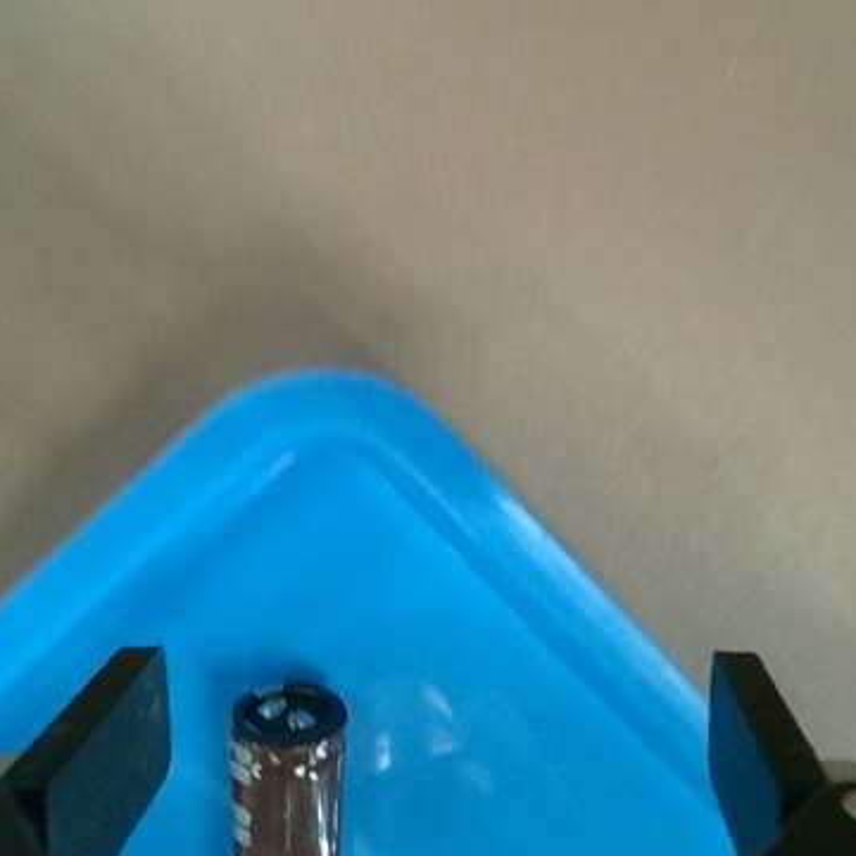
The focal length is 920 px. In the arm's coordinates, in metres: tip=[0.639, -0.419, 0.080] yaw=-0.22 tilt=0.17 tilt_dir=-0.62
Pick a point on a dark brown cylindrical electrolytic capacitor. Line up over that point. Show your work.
Dark brown cylindrical electrolytic capacitor: at (286, 728)
Where the gripper would land: (411, 544)
Offset right in the picture ≈ -0.033 m
Offset up in the picture ≈ -0.040 m
Picture right, in the arm's axes = (cos(yaw), sin(yaw)) = (cos(-0.22), sin(-0.22)) = (0.976, -0.218)
Picture up, in the arm's axes = (-sin(yaw), cos(yaw)) = (0.218, 0.976)
Move = offset right × picture right + offset up × picture up = -0.033 × (0.976, -0.218) + (-0.040) × (0.218, 0.976) = (-0.041, -0.032) m
Target = tip + move = (0.639, -0.419) + (-0.041, -0.032) = (0.598, -0.451) m
Distance to move = √((-0.041)² + (-0.032)²) = 0.052 m
Already lined up (within 0.02 m)? 0.052 ≥ 0.02, so no
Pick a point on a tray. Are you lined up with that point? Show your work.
Tray: at (317, 533)
Where the gripper would land: (411, 544)
Offset right in the picture ≈ -0.024 m
Offset up in the picture ≈ 0.004 m
Picture right, in the arm's axes = (cos(yaw), sin(yaw)) = (cos(-0.22), sin(-0.22)) = (0.976, -0.218)
Picture up, in the arm's axes = (-sin(yaw), cos(yaw)) = (0.218, 0.976)
Move = offset right × picture right + offset up × picture up = -0.024 × (0.976, -0.218) + 0.004 × (0.218, 0.976) = (-0.023, 0.009) m
Target = tip + move = (0.639, -0.419) + (-0.023, 0.009) = (0.616, -0.410) m
Distance to move = √((-0.023)² + 0.009²) = 0.025 m
Lined up (within 0.02 m)? 0.025 ≥ 0.02, so no
